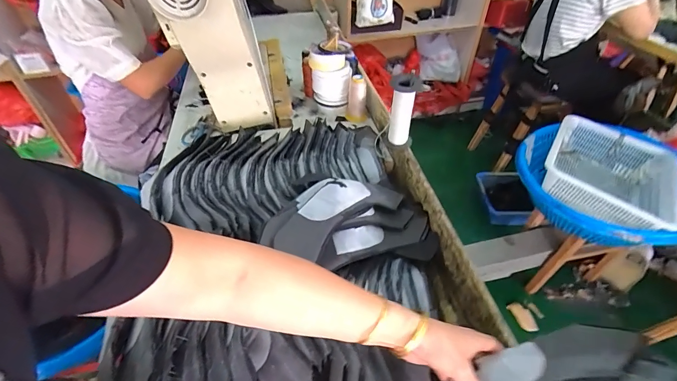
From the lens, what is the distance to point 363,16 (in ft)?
5.702

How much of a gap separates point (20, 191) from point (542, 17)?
5.681 feet

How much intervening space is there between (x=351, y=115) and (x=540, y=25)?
1.051m

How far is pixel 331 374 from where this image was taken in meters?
0.449

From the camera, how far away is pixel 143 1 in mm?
1046

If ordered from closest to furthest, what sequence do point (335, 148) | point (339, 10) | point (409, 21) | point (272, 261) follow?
point (272, 261), point (335, 148), point (339, 10), point (409, 21)

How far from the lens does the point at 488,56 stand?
2.173 metres

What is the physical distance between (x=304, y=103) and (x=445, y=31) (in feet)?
4.695

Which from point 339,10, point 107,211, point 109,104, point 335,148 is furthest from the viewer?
point 339,10

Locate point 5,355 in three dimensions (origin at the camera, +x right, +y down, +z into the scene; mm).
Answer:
(-173, 85, 177)

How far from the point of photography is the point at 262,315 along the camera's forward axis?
332mm

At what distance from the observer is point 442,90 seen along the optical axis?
7.335ft

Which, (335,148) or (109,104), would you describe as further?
(109,104)

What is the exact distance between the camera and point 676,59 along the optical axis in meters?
1.298

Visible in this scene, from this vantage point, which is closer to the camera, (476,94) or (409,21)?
(409,21)

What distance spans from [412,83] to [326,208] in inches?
10.75

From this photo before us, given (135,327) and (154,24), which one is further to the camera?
(154,24)

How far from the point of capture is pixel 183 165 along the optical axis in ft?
2.323

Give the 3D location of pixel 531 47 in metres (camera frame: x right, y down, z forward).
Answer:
(0.848, -0.629, 1.500)

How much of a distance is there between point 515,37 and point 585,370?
215.1cm

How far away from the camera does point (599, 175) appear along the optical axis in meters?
1.252

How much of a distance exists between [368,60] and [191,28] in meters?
1.577

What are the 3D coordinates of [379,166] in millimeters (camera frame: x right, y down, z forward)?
(91, -53, 753)
